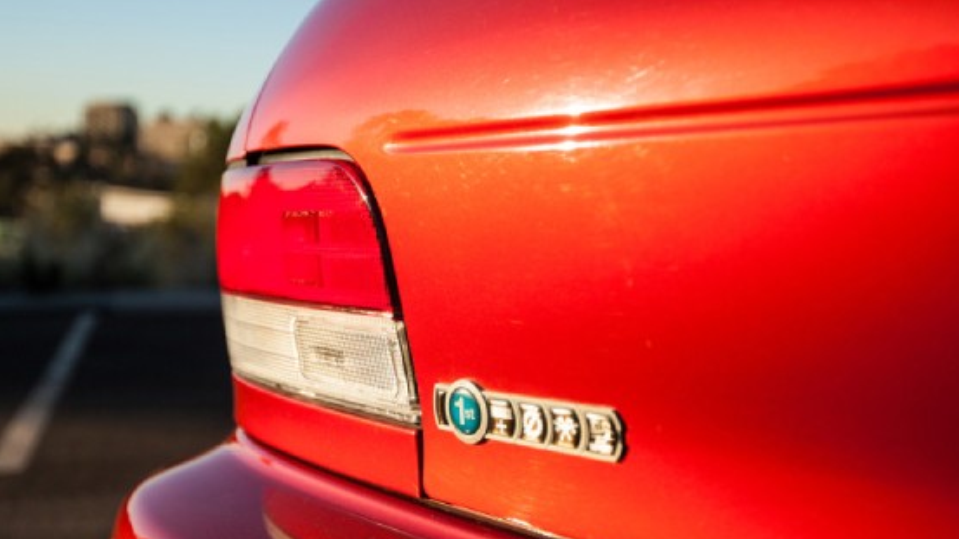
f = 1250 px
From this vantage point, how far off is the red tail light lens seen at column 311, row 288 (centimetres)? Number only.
106.7
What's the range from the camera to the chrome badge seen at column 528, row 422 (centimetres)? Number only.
99.8
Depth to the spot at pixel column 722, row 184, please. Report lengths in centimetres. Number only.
94.1
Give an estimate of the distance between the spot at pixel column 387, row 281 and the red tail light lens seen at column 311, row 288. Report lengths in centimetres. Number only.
7.3
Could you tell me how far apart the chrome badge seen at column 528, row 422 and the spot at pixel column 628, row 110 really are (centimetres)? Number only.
25.6
